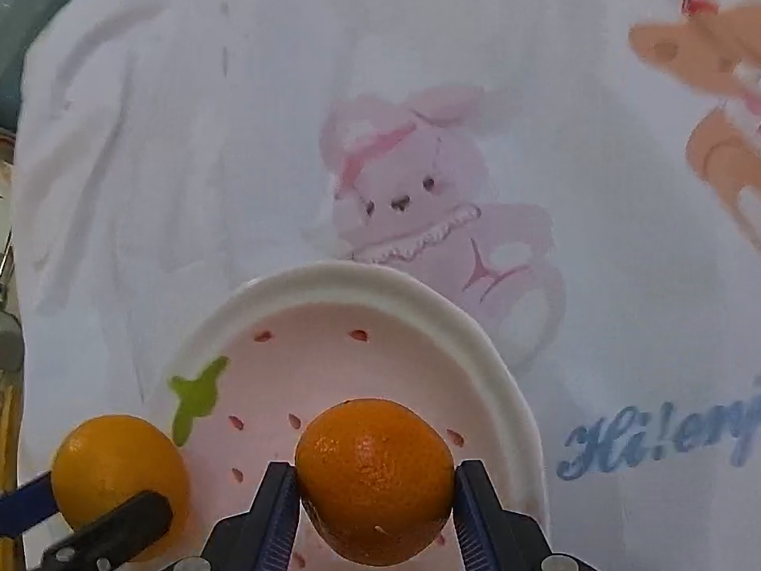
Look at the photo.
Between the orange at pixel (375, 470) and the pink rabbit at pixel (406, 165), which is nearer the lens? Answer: the orange
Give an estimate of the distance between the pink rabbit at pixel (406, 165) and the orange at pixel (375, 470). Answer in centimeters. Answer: 14.6 centimeters
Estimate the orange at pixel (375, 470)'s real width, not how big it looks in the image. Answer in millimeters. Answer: 39 millimeters
